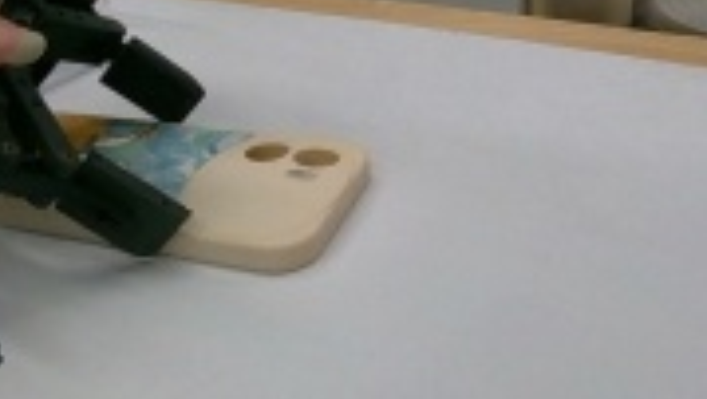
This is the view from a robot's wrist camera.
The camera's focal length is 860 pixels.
(1) Taking depth into account, what's the distance between point (314,290) and the case seen at (250,195), in cm?
Solution: Approx. 5.1 cm
(2) Is point (424,314) nearer to the point the photo was taken from than point (507,199)? Yes or no?
Solution: Yes
(3) Depth-wise, the case seen at (250,195) or point (582,389): which comes first?
Solution: Point (582,389)
(4) Please tell me the depth of point (400,314) as seen from the camera. I need it in cm.
Solution: Approx. 26.9 cm
